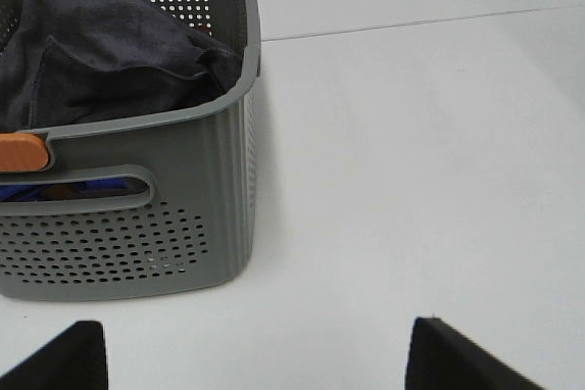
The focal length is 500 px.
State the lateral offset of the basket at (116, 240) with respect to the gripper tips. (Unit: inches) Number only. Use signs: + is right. -4
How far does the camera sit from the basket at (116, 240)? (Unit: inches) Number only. 14
